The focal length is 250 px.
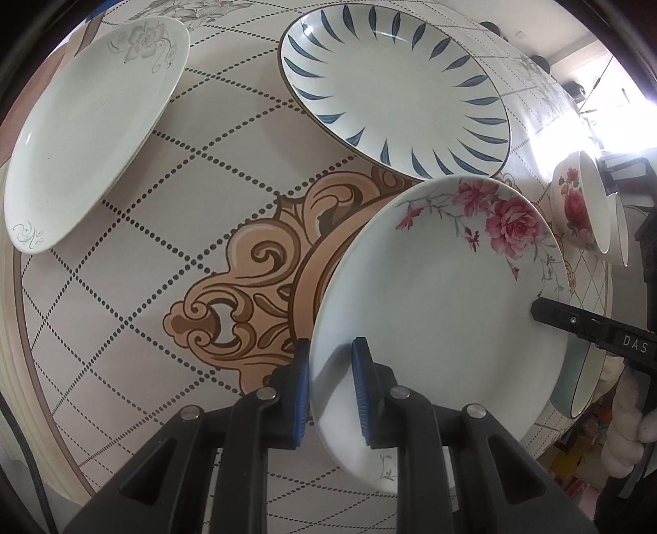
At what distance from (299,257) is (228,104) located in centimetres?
11.6

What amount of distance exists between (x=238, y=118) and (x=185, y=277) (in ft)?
0.344

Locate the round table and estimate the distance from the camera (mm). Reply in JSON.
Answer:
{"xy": [205, 205], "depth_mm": 129}

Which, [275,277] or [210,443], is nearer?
[210,443]

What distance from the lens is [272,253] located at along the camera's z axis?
138 millimetres

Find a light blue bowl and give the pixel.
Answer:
[575,377]

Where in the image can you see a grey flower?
[141,42]

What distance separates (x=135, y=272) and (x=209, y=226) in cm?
5.8

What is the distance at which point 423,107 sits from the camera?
6.08 inches

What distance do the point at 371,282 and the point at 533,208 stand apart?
12.8cm

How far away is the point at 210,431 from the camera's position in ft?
0.212

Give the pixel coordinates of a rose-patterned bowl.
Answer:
[575,205]

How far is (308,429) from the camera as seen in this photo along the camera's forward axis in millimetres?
145

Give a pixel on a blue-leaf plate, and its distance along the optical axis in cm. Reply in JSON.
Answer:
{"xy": [393, 90], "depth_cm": 14.9}

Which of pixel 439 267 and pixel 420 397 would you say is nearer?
pixel 420 397

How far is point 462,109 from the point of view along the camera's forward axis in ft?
0.532

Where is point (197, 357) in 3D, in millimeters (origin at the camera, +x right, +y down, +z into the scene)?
(-80, 47, 131)

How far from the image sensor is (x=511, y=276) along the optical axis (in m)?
0.154

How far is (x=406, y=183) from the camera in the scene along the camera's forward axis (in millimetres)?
153

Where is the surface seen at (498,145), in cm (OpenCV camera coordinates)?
(13.6, -10.9, 15.0)

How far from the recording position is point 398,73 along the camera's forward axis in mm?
150

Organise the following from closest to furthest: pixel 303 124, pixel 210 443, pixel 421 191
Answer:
1. pixel 210 443
2. pixel 421 191
3. pixel 303 124
